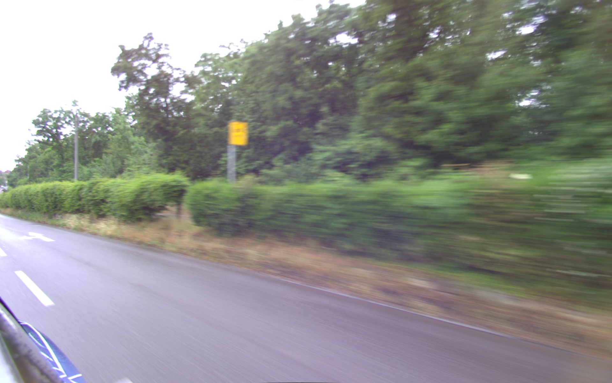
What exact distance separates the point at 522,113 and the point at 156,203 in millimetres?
12073

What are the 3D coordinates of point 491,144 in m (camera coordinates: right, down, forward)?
(7.07, -1.67, 11.82)

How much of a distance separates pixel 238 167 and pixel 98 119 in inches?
1448

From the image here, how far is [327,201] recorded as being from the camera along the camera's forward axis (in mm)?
6016

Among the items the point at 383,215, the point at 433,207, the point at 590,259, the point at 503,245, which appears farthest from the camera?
the point at 383,215

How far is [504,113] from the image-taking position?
30.6ft

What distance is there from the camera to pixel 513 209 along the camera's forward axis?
3.97 meters

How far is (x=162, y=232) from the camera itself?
10.8 metres

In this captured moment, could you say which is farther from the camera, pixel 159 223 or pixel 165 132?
pixel 165 132

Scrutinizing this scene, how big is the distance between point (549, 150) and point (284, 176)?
32.9 feet

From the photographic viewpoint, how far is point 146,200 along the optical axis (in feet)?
35.2

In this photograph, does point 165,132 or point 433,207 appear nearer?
point 433,207

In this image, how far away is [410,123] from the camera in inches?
433

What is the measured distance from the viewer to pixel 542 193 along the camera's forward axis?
3.77m

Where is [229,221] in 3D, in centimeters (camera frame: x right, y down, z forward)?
(-182, 78, 802)

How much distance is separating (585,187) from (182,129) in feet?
67.6

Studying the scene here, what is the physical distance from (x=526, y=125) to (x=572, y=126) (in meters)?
1.15

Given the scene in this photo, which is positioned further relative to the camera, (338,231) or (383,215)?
(338,231)

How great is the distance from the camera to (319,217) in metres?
6.16

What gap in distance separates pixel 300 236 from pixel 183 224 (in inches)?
216

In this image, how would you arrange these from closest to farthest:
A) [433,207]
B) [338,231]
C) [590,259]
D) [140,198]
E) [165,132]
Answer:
[590,259], [433,207], [338,231], [140,198], [165,132]

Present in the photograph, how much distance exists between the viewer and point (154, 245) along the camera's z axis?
9.96 metres

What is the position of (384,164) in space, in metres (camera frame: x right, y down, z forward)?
(3.05, -0.93, 11.59)
